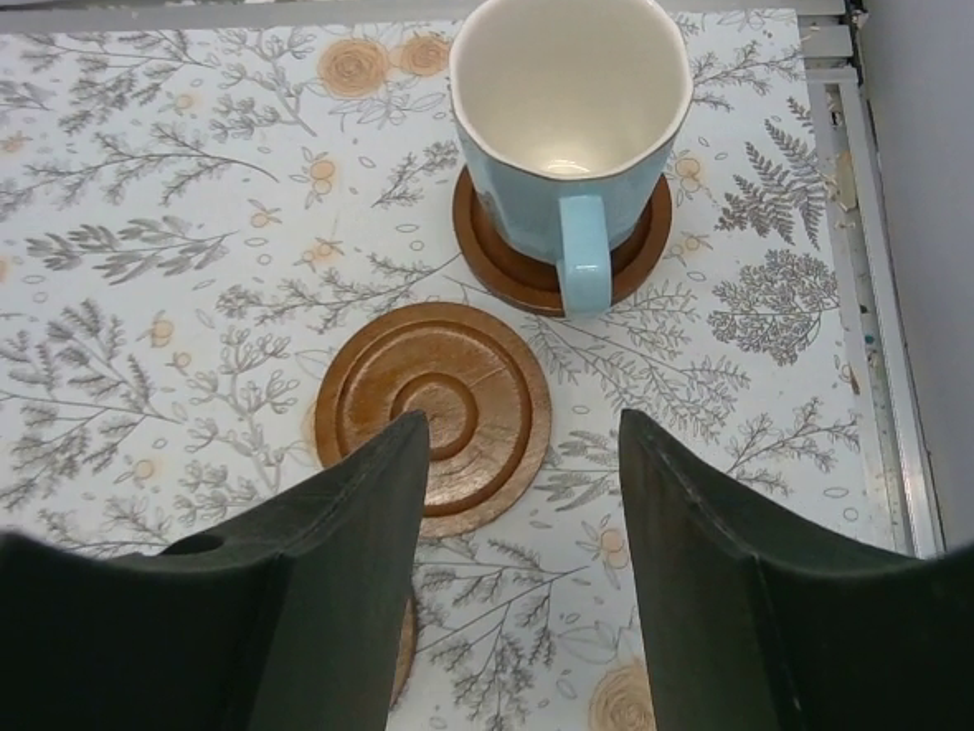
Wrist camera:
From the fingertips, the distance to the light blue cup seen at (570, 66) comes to 15.8 centimeters.
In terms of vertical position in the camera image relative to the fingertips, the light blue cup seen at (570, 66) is further up.
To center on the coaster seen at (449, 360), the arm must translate left.
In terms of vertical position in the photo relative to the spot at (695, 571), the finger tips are further up.
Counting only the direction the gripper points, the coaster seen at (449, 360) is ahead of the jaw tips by 10.9 centimeters.
